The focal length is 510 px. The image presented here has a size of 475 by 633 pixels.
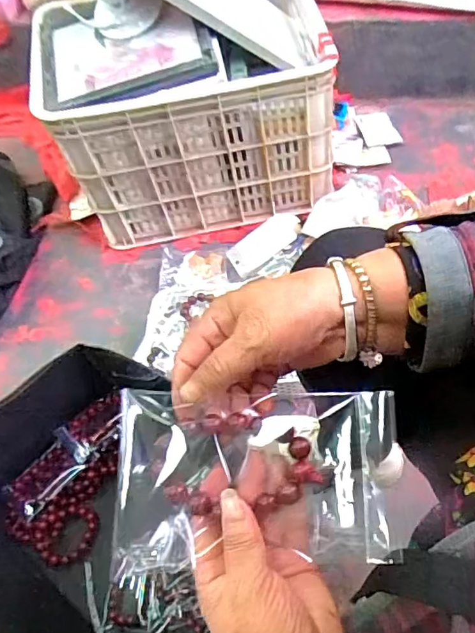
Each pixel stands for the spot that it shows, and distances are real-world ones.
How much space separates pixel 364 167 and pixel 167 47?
47.4 centimetres

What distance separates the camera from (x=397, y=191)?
1.043m

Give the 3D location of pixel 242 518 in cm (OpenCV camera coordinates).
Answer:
(0.5, 12.1, 28.8)

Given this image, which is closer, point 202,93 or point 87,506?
point 87,506

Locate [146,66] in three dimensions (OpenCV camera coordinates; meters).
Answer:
(-0.134, -0.396, 0.933)

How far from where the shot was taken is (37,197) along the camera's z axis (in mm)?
1287

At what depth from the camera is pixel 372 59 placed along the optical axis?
4.001 feet

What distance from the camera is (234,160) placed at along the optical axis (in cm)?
101.4

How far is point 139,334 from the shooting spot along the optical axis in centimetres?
101.4

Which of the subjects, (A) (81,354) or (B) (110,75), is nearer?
(A) (81,354)

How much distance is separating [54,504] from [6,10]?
1.177 meters

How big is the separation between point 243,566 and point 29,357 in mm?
839

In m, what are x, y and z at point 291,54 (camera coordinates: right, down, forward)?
(0.129, -0.535, 1.147)

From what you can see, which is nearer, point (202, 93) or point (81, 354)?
point (81, 354)

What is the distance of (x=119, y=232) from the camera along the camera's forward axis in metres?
1.118

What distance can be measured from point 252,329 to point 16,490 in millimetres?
691

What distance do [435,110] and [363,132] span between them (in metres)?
0.201

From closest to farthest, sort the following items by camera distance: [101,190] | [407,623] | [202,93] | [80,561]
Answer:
[407,623] → [80,561] → [202,93] → [101,190]

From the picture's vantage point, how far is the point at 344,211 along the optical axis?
1.043 meters

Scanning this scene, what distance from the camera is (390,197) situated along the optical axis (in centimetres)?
104.5

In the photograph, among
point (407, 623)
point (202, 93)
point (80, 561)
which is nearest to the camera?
point (407, 623)

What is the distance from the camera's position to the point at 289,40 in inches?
44.50

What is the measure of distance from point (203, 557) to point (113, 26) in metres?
0.959
